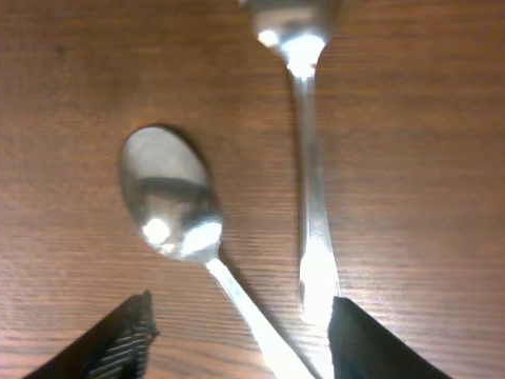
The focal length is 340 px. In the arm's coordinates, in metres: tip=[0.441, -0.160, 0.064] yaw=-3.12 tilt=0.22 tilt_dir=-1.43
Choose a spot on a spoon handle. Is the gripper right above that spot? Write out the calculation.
Spoon handle: pixel (285, 363)
Going straight down, the gripper lands at: (241, 227)
Error right in the image ≈ 0.025 m
Error up in the image ≈ -0.078 m
Image right, in the arm's axes = (cos(yaw), sin(yaw)) = (cos(-3.12), sin(-3.12)) = (-1.000, -0.022)
Image up, in the arm's axes = (-sin(yaw), cos(yaw)) = (0.022, -1.000)
Move = error right × image right + error up × image up = 0.025 × (-1.000, -0.022) + (-0.078) × (0.022, -1.000) = (-0.027, 0.077) m
Goal = tip + move = (0.441, -0.160) + (-0.027, 0.077) = (0.414, -0.083) m
Length of the move = √((-0.027)² + 0.077²) = 0.082 m
Lined up (within 0.02 m)? 0.082 ≥ 0.02, so no
